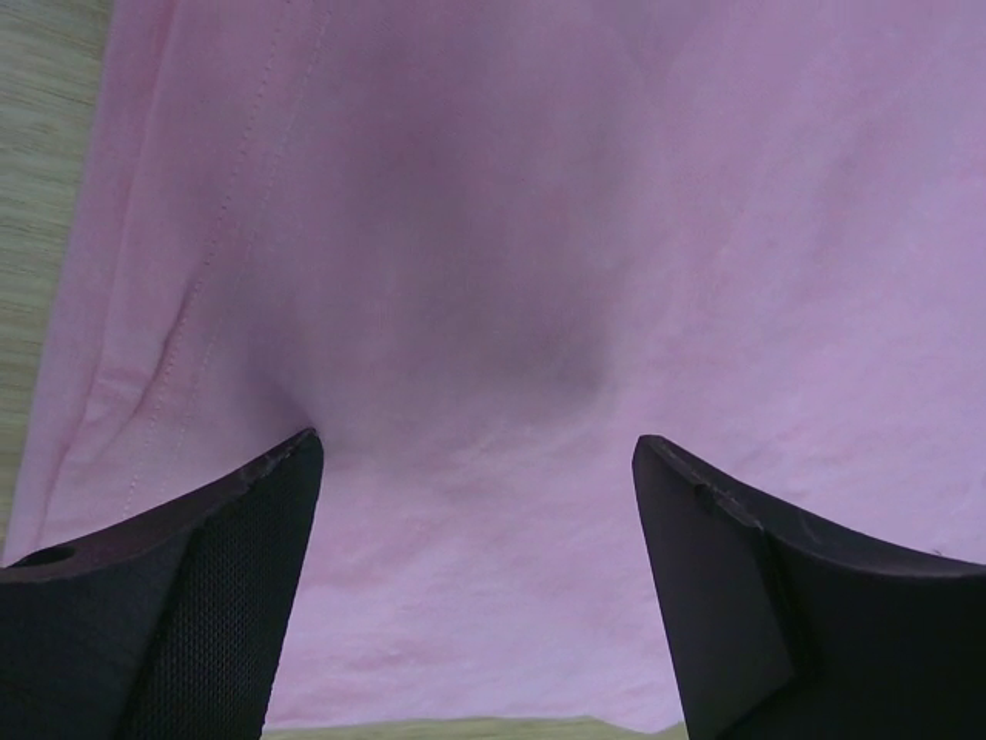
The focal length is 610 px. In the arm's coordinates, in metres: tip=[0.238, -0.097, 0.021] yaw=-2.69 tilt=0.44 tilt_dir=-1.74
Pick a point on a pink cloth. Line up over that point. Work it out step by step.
Pink cloth: pixel (490, 242)
Spot straight below the gripper: (469, 420)
Gap right in the picture: about 0.005 m
Gap up in the picture: about 0.049 m
Picture right, in the arm's axes = (cos(yaw), sin(yaw)) = (cos(-2.69), sin(-2.69)) = (-0.900, -0.436)
Picture up, in the arm's axes = (-sin(yaw), cos(yaw)) = (0.436, -0.900)
Move = gap right * picture right + gap up * picture up = 0.005 * (-0.900, -0.436) + 0.049 * (0.436, -0.900) = (0.017, -0.046) m
Goal = tip + move = (0.238, -0.097) + (0.017, -0.046) = (0.255, -0.143) m
Length of the move = sqrt(0.017^2 + (-0.046)^2) = 0.049 m
Lined up to begin with (within 0.02 m)? 0.049 >= 0.02, so no
